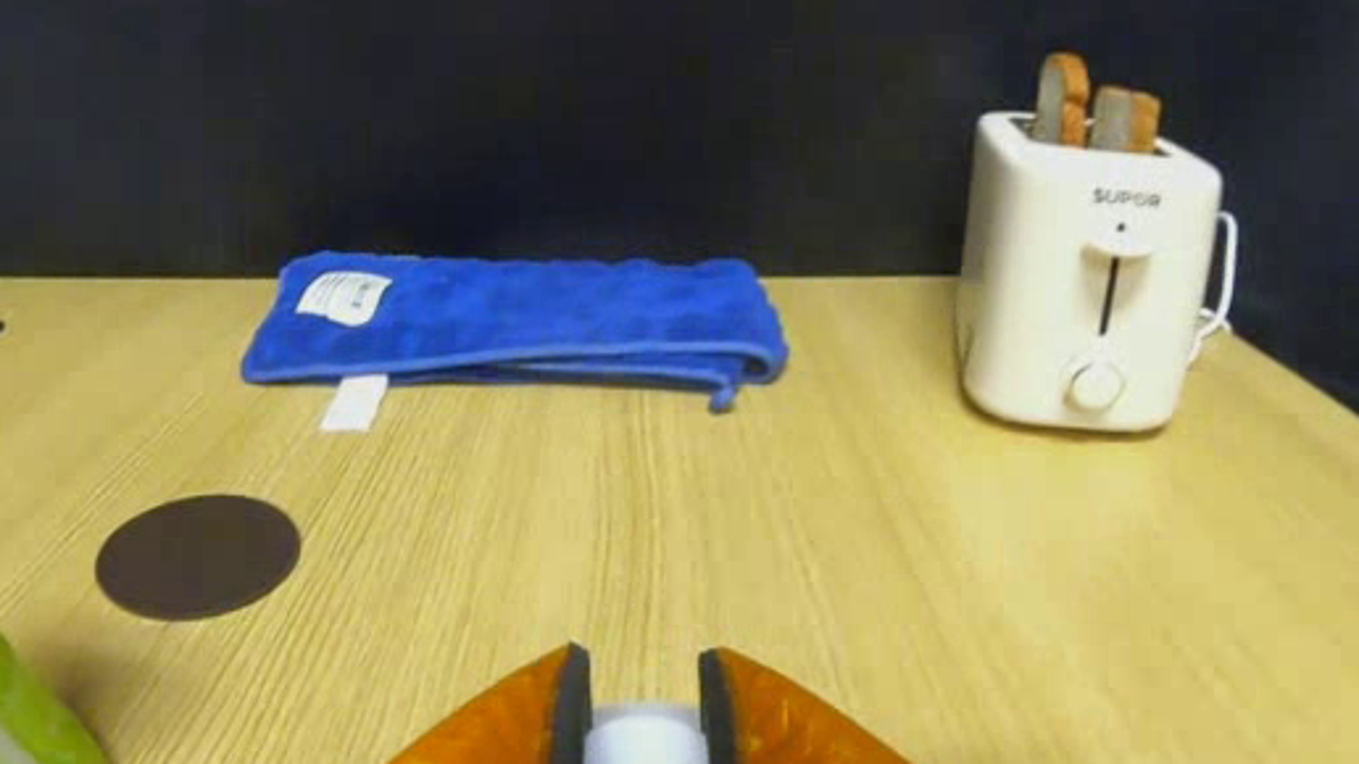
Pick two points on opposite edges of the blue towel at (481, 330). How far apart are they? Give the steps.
Physical size ≈ 32.4 cm
Edges: (262, 325), (781, 337)
Size in the image = √((781 - 262)² + (337 - 325)²) = 519 px
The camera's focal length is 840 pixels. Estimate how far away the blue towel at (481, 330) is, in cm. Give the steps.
Depth = focal length × physical size / size in the image = 840 × 32.4 / 519 = 52.4 cm
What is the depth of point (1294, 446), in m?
0.356
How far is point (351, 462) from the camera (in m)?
0.388
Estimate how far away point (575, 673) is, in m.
0.132
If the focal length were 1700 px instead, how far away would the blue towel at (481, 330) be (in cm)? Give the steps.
Depth = focal length × physical size / size in the image = 1700 × 32.4 / 519 = 106.1 cm
